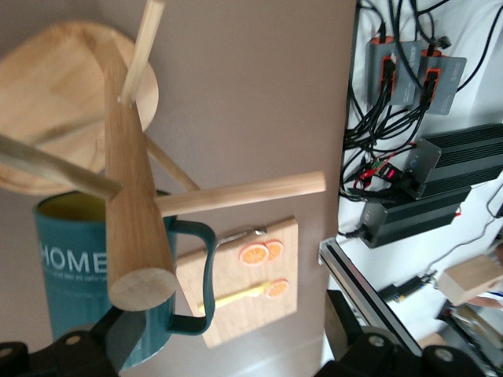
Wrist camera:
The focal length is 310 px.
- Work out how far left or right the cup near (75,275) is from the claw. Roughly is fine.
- 8 centimeters left
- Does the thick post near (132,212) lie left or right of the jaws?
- left
